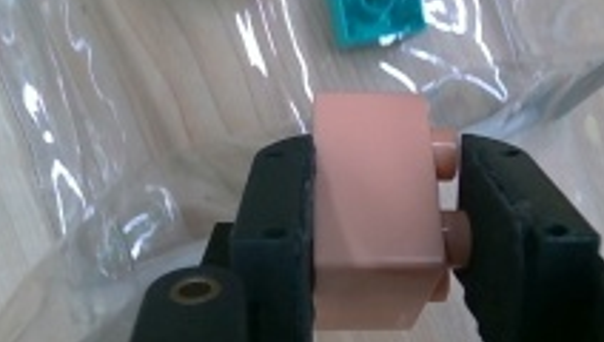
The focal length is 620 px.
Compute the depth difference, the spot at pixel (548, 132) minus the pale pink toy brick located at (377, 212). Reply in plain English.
Around 6.5 in, I think.

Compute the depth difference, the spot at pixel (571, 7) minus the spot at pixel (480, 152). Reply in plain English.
Around 6.5 in, I think.

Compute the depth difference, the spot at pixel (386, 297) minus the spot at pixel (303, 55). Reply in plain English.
Around -5.6 in, I think.

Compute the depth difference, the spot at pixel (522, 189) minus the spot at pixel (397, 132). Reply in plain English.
Around -0.9 in, I think.

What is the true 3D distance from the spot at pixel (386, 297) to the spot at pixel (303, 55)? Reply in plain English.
About 6.2 in apart.

